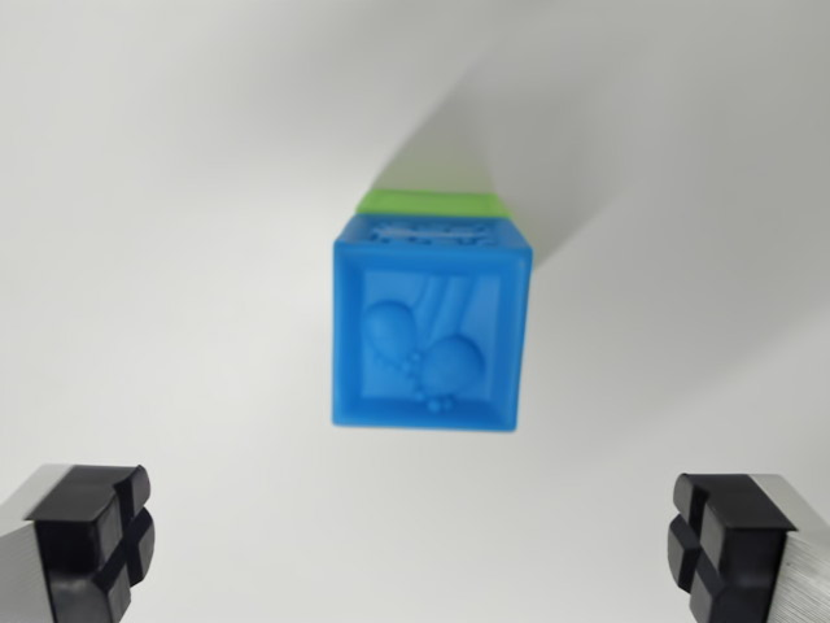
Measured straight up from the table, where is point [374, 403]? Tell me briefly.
Its height is 0.104 m.
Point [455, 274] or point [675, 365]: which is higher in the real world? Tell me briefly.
It's point [455, 274].
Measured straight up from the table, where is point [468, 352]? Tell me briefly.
Its height is 0.101 m.
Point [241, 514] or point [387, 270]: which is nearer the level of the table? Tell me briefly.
It's point [241, 514].
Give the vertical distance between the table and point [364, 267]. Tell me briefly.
It's 0.103 m up.
